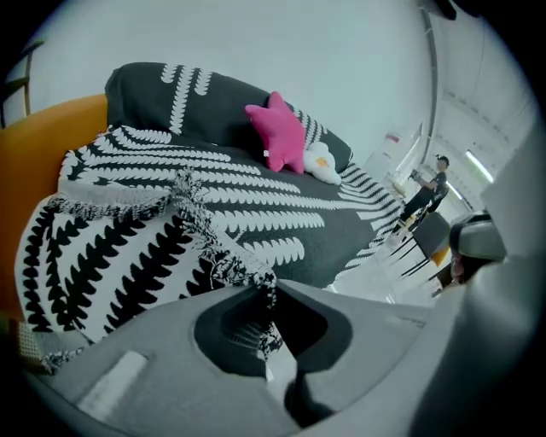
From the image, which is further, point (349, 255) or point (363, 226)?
point (363, 226)

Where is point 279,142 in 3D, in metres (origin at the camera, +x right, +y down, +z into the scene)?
(0.028, -0.276, 0.444)

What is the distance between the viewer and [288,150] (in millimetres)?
469

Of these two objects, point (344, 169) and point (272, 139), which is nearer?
point (272, 139)

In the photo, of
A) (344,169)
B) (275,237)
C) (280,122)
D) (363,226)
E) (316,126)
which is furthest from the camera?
(344,169)

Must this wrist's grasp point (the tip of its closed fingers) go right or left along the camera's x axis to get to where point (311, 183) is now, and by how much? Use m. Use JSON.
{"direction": "right", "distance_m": 0.169}

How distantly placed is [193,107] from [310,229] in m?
0.58

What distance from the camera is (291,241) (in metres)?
0.25

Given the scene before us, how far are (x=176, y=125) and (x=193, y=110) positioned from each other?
0.08 meters

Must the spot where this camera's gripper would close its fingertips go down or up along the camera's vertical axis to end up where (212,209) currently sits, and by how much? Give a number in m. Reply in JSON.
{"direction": "up", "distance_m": 0.066}

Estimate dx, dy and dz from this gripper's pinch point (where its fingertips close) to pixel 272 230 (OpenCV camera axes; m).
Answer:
(-0.007, -0.026, 0.132)

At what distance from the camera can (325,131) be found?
726mm

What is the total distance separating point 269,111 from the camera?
394 millimetres

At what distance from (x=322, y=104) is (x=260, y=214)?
0.86 metres

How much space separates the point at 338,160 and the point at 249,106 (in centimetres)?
82.8

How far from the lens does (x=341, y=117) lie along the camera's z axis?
0.74m

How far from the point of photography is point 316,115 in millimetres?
670

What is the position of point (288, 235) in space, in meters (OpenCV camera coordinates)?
(0.034, 0.037, 0.255)

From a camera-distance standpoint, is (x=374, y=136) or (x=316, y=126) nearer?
(x=316, y=126)

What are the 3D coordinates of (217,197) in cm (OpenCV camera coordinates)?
(-10.5, -3.6, 23.5)

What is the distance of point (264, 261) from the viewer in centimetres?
19.8

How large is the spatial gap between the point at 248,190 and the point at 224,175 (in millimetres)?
75

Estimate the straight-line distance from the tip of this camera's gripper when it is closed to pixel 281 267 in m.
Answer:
0.10

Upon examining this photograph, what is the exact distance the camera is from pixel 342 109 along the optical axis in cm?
69.1

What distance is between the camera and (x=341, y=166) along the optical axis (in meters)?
0.99

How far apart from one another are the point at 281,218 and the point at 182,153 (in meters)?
0.34

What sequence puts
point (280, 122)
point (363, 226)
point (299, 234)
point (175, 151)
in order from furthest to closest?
point (363, 226) > point (280, 122) > point (175, 151) > point (299, 234)
